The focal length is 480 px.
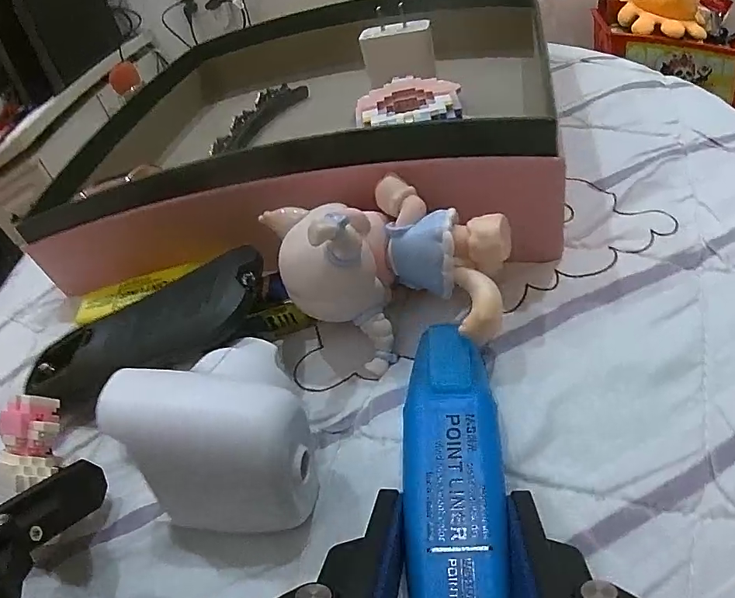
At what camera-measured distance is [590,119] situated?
230mm

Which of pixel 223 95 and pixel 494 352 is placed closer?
pixel 494 352

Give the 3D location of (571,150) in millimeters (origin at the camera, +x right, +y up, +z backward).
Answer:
(96, 77, -214)

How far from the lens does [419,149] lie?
15.1 centimetres

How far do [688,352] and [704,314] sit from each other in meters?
0.019

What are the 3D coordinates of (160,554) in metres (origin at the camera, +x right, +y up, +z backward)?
(-0.073, -0.080, -0.133)

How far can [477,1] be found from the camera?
0.296 metres

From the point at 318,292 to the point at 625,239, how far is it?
11.8 centimetres

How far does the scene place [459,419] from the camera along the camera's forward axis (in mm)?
116

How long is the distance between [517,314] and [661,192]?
3.85 inches

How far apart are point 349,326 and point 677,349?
0.114 m

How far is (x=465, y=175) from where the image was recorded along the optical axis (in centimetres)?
15.2

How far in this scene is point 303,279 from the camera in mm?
155

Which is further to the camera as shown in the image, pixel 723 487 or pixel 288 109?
pixel 288 109

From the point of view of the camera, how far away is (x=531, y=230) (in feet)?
0.530

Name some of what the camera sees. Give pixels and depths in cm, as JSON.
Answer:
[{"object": "orange plush toy", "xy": [663, 2], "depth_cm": 68.6}, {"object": "white quilted cloth", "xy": [733, 290], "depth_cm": 13.8}]

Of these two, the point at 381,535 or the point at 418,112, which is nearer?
the point at 381,535

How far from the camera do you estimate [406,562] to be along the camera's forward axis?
0.315 ft
